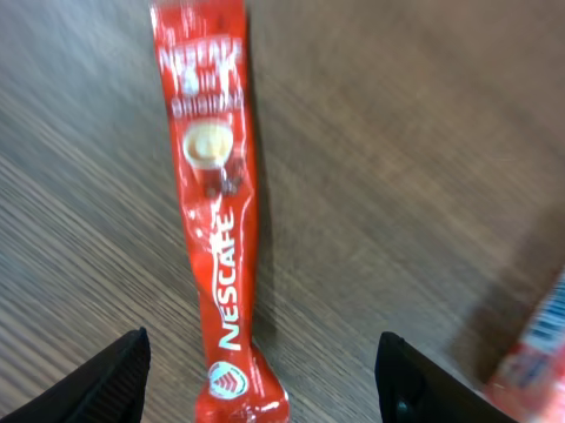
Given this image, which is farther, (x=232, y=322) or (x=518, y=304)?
(x=518, y=304)

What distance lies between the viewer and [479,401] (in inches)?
2.49

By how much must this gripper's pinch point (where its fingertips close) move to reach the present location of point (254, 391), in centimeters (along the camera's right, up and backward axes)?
(-0.5, -2.9, -4.0)

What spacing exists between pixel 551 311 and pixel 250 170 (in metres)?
0.12

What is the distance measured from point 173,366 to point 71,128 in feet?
0.32

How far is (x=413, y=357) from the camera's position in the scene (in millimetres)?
78

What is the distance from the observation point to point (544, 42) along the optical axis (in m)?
0.15

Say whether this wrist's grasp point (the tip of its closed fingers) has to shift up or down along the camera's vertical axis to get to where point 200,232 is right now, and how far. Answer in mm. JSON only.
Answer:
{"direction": "up", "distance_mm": 27}

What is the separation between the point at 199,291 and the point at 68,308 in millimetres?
54

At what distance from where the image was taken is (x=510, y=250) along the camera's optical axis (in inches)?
6.06

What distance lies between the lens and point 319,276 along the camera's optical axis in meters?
0.15

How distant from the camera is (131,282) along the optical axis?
0.14 metres

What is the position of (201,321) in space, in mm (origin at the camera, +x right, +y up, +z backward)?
(-29, -39, -135)

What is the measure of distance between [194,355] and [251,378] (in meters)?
0.03

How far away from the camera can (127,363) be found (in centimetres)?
7.9

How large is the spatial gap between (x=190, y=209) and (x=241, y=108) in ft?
0.13

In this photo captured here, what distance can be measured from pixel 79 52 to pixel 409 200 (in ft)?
0.45

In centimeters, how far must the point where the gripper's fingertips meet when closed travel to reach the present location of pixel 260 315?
5.3

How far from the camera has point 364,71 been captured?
0.478 ft

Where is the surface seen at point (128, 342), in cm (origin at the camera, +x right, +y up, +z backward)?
(-3.4, -2.9, -8.2)

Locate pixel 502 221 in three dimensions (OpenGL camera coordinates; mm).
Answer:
(86, -4, -153)

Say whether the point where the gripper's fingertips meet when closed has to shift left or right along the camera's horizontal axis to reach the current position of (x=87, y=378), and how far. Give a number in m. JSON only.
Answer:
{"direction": "left", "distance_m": 0.029}

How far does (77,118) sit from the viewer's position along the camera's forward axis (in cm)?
13.8
